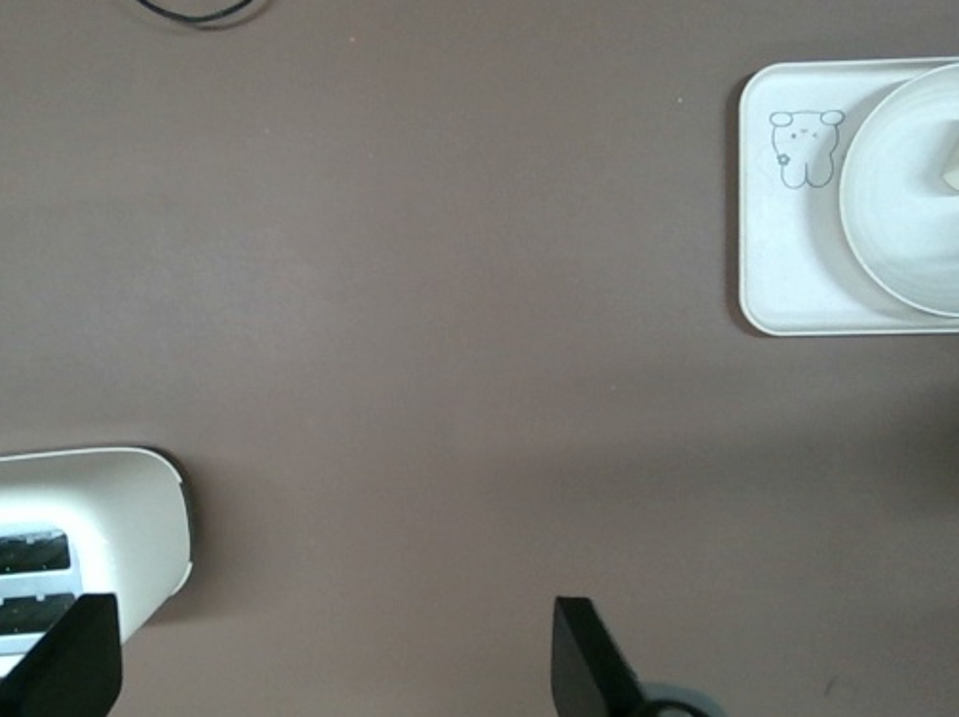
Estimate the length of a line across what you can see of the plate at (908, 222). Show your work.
Actual span ≈ 18.1 cm
Edges: (911, 80), (911, 306)
Span in pixels = 306 - 80 = 226 px
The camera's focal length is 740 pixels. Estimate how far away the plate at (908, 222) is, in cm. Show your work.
Depth = focal length · actual span / span in pixels = 740 · 18.1 / 226 = 59.3 cm
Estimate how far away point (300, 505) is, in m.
0.64
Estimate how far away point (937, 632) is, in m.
0.62
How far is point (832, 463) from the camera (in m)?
0.62
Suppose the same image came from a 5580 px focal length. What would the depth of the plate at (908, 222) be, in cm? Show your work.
Depth = focal length · actual span / span in pixels = 5580 · 18.1 / 226 = 446.9 cm
